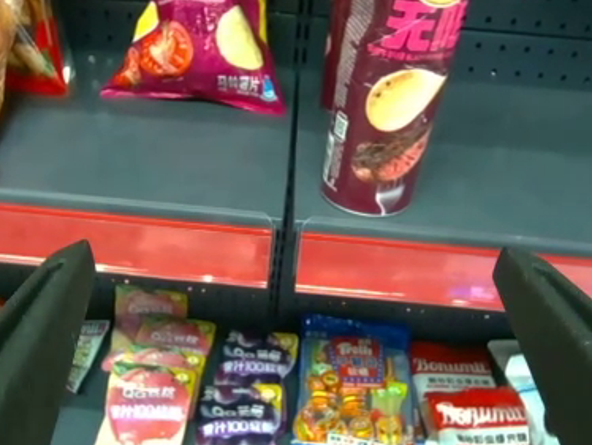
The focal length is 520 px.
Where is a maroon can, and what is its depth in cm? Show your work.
Position in the image: (388, 86)
Endpoints: (334, 96), (438, 104)
Size in pixels = √((438 − 334)² + (104 − 96)²) = 104 px
True size ≈ 6.3 cm
Distance from the camera = focal length × true size ÷ size in pixels = 520 × 6.3 ÷ 104 = 31.5 cm
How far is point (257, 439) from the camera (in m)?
0.65
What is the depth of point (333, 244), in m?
0.33
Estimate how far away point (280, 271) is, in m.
0.35
